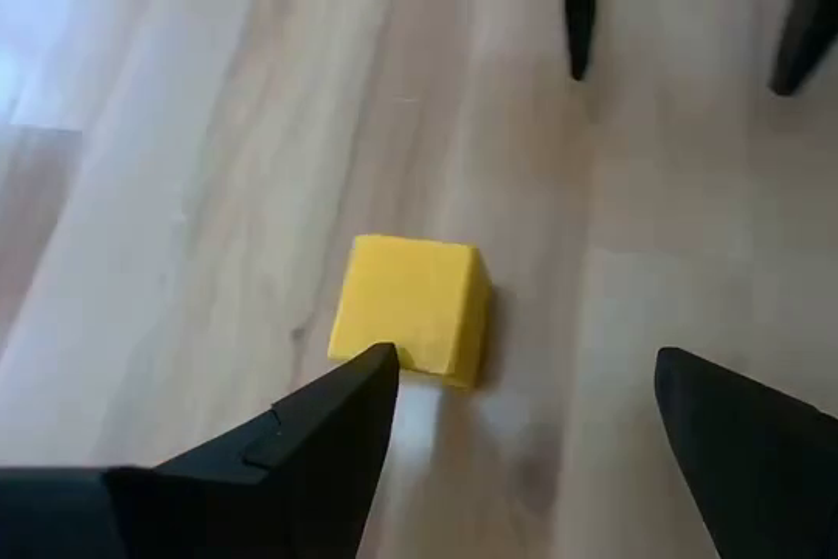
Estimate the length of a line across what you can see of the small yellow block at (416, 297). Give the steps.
Physical size ≈ 2.8 cm
Opposite edges: (402, 364), (429, 241)
Apparent size = √((429 - 402)² + (364 - 241)²) = 126 px
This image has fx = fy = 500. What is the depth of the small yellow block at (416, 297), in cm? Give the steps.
Depth = focal length · physical size / apparent size = 500 · 2.8 / 126 = 11.1 cm
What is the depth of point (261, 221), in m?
0.156
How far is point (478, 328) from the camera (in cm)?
13.0
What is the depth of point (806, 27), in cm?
11.5
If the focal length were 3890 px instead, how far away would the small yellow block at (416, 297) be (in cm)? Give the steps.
Depth = focal length · physical size / apparent size = 3890 · 2.8 / 126 = 86.4 cm
